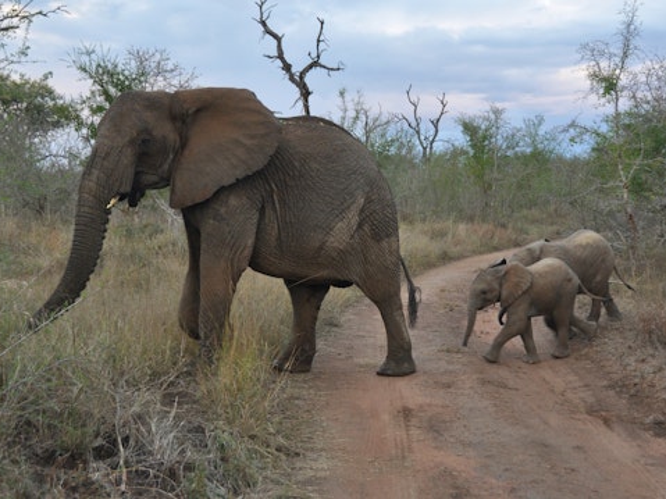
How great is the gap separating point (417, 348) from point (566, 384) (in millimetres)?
1755

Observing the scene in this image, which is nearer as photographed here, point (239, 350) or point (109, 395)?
point (109, 395)

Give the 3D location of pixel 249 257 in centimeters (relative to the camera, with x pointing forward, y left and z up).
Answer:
(569, 64, -6)

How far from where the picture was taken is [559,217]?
2429 centimetres

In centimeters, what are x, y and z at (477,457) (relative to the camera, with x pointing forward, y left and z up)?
(453, -89, -128)

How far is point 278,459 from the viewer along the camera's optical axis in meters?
4.37

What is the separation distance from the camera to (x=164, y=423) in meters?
3.92

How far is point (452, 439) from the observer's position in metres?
4.86

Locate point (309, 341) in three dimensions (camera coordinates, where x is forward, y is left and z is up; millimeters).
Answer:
(6553, 207, -809)

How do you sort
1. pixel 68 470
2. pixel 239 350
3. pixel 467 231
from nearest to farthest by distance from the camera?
pixel 68 470 < pixel 239 350 < pixel 467 231

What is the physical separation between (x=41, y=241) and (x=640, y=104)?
31.6 ft

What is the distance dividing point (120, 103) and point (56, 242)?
237 inches

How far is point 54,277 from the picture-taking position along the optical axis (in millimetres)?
8816

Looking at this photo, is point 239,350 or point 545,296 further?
point 545,296

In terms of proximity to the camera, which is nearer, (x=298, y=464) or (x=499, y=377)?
(x=298, y=464)

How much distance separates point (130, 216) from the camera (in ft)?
42.3

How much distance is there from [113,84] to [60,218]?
3.97 meters

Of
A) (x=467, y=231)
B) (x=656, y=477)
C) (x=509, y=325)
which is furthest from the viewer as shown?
(x=467, y=231)

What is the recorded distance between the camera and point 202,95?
5780mm

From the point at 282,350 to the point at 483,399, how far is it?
6.23 ft

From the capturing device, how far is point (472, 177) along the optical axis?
22085 mm

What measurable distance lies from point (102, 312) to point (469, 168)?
1659 centimetres

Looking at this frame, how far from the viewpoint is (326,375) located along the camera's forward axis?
6442mm
